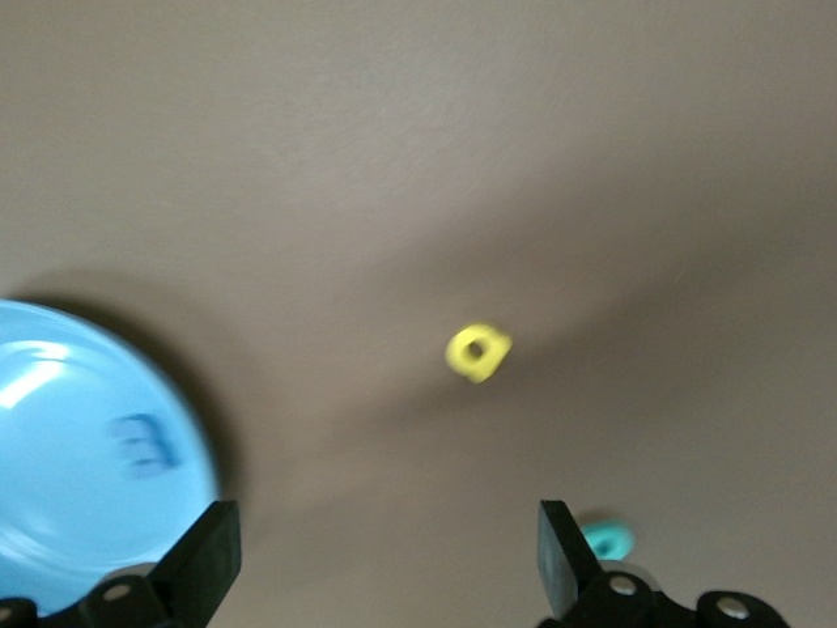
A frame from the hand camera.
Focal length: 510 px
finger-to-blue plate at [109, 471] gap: 213 mm.
